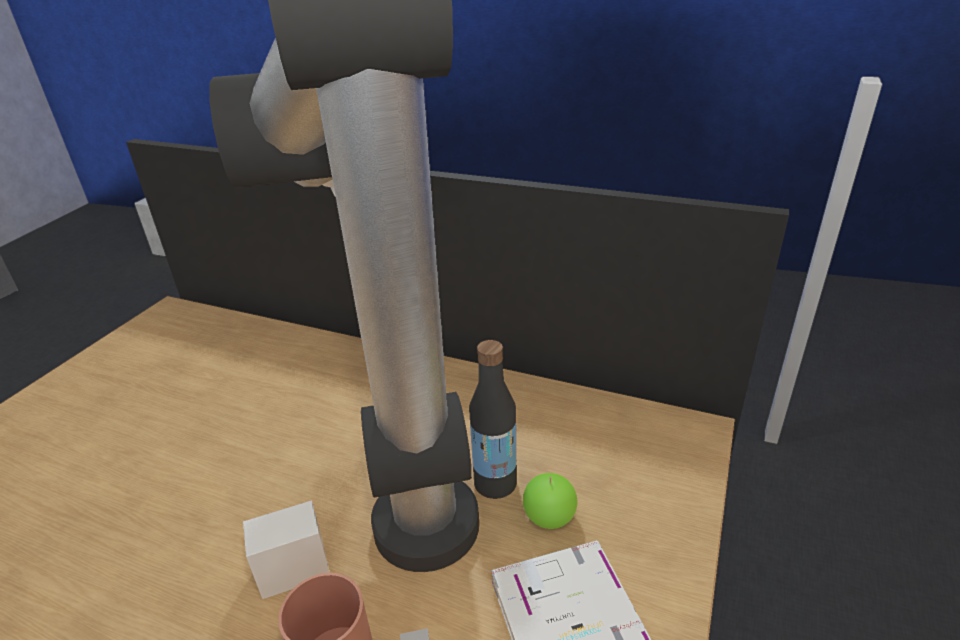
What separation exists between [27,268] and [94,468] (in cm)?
301.9

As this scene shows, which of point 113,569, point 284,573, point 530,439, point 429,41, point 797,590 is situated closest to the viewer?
point 429,41

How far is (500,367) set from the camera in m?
0.767

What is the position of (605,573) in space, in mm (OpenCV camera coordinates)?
(145, 293, 736)

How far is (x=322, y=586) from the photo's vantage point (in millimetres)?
669

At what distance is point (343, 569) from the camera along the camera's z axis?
2.556 feet

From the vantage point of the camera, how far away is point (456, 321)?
44.76 inches

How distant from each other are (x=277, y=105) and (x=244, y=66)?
3093 millimetres

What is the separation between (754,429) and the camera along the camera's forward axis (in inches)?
82.78

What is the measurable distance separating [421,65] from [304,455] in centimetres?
66.9

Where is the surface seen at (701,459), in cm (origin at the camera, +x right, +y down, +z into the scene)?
(31.6, 19.9, 90.6)

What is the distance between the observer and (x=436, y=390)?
655mm

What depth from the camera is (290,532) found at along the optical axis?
0.729m

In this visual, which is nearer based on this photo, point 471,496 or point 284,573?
point 284,573

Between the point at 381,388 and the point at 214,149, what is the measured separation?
75.1 centimetres

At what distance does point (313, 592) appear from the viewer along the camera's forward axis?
0.668m

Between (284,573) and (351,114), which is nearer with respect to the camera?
(351,114)
